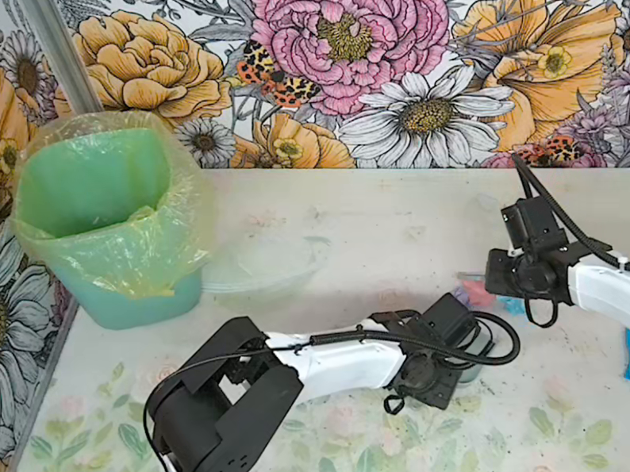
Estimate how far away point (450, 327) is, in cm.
74.8
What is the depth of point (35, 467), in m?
0.85
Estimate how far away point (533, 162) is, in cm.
126.7
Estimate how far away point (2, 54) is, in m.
0.89
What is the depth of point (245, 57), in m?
1.06
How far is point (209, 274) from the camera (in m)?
1.07
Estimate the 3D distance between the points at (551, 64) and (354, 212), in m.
0.45
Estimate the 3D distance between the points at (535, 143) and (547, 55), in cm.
20.6
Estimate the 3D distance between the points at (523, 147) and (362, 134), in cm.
33.2
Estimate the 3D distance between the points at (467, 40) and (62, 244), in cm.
70.9
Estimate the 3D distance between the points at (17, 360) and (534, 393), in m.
0.80
